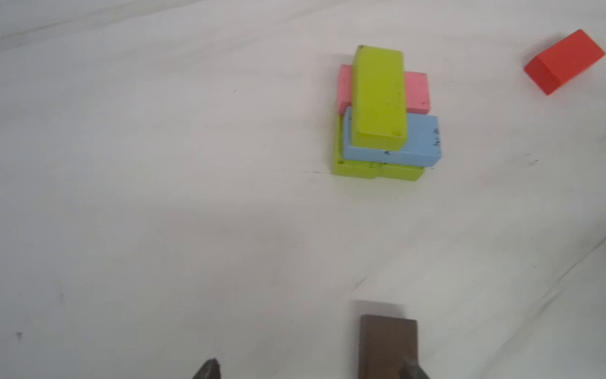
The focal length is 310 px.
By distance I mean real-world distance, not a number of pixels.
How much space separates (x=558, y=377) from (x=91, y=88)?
350 millimetres

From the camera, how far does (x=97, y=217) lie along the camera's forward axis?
7.58 inches

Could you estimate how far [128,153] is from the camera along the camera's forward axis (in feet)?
0.688

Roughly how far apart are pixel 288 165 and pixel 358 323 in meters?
0.105

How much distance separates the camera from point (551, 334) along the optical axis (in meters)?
0.188

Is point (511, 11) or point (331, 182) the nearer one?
point (331, 182)

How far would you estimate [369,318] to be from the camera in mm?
171

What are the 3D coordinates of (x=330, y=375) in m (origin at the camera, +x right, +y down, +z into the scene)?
(0.016, 0.098, 0.171)

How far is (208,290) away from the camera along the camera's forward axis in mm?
182

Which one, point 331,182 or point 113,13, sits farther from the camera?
point 113,13

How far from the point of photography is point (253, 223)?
19.9cm

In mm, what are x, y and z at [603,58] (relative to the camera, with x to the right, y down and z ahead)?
(271, -109, 276)

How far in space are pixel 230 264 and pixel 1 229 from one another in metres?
0.135

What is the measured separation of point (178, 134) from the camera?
8.56 inches

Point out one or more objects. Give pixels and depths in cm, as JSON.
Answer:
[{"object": "brown block", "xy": [383, 364], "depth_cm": 16.2}]

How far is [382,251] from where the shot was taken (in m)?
0.199

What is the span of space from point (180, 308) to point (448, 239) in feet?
0.565

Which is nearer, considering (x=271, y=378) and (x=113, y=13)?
(x=271, y=378)
